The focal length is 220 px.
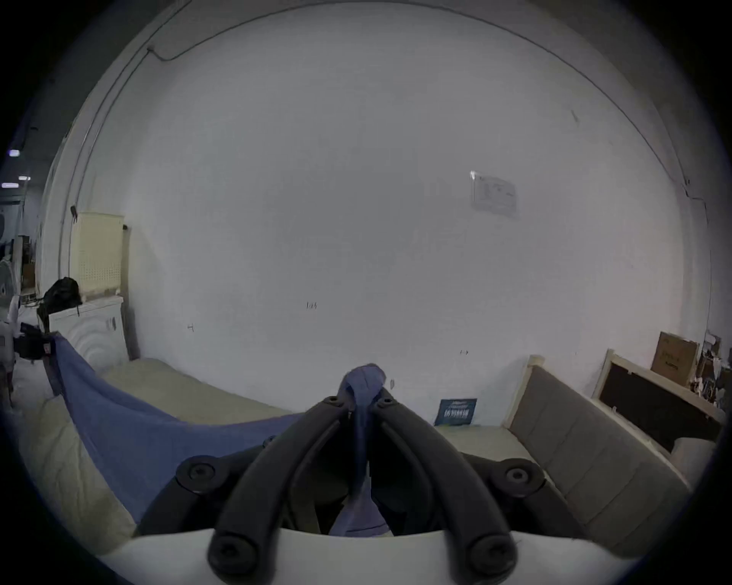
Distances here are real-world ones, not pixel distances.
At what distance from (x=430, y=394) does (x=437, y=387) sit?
1.61 inches

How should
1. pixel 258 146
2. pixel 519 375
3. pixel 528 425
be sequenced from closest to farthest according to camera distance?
pixel 528 425, pixel 258 146, pixel 519 375

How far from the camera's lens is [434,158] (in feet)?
2.302

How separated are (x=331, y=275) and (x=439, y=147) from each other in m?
0.661

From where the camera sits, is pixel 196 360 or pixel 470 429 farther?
pixel 196 360

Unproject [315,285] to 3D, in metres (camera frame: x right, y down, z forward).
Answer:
(-0.183, -0.028, 0.771)

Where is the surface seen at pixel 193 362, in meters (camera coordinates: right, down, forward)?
(-0.872, 0.349, 0.833)

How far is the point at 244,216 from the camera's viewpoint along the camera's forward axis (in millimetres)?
748

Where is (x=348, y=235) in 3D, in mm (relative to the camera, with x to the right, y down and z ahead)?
(-64, -204, 749)

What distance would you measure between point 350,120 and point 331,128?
84mm

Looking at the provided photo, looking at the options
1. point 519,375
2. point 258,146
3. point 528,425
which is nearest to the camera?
point 528,425

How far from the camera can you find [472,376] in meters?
0.793

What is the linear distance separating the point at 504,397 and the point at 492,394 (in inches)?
2.93

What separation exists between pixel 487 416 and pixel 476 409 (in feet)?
0.273

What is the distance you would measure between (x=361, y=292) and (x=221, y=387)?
83.0cm

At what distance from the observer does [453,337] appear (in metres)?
0.779

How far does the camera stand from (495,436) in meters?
0.669

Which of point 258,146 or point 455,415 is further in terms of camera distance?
point 455,415

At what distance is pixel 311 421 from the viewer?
0.073 m

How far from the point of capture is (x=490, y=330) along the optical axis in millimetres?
770

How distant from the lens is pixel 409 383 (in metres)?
0.804

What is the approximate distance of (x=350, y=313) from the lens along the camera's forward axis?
30.70 inches
